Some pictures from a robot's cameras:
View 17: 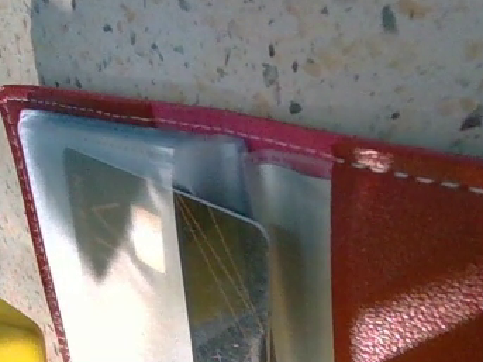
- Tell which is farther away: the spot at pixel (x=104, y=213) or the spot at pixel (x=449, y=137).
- the spot at pixel (x=104, y=213)
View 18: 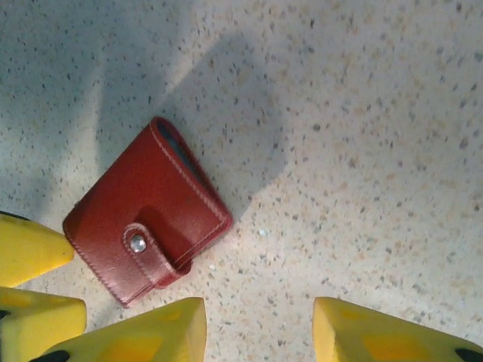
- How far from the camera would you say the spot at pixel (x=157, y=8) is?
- 7.8 inches
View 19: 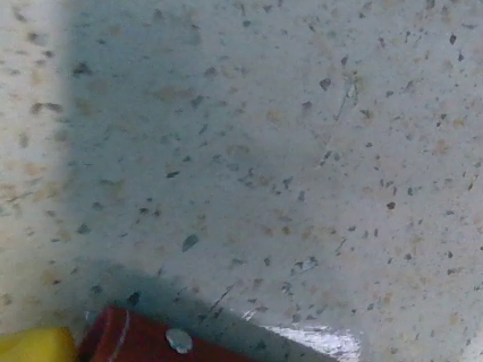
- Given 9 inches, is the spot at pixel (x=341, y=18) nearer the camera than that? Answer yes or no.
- yes
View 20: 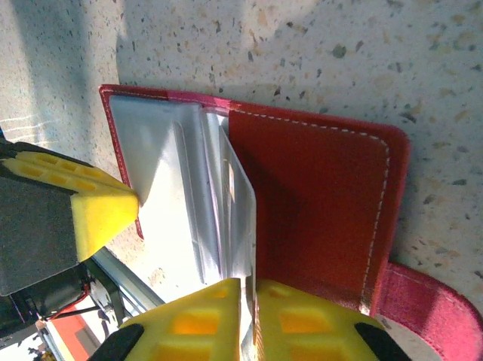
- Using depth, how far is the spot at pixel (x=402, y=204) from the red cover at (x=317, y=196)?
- 0.9 inches
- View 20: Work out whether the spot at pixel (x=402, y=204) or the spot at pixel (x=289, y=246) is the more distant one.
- the spot at pixel (x=289, y=246)
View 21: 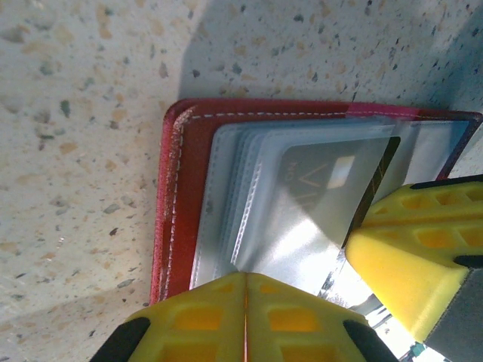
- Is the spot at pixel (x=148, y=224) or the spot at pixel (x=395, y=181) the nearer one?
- the spot at pixel (x=148, y=224)
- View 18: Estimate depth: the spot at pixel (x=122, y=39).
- 8.4 inches
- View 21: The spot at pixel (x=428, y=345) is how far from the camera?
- 4.0 inches
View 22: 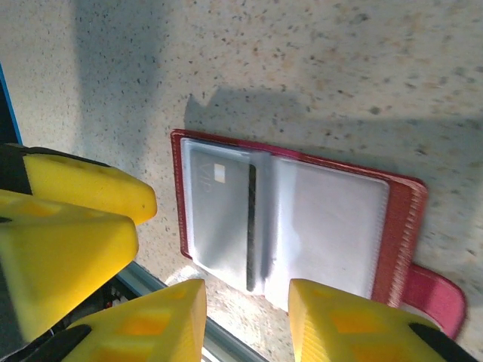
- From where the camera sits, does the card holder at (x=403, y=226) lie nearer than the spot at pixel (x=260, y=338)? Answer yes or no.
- yes
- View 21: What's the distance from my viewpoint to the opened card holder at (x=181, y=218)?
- 2.8 inches
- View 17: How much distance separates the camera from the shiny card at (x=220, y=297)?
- 3.5 inches
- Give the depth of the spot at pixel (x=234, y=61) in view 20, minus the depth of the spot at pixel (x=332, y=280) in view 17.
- 1.0 inches
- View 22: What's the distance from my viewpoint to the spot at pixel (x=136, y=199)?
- 5.7 inches
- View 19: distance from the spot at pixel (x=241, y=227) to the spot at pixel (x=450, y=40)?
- 2.8 inches
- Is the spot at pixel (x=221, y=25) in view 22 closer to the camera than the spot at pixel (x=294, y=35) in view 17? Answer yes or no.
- no
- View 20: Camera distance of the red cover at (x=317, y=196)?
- 3.6 inches
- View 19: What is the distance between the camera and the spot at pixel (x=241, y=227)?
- 4.2 inches
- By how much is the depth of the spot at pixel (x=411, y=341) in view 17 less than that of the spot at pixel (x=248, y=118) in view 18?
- 4.4 inches
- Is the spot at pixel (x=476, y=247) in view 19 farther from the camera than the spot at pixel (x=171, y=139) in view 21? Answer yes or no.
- yes
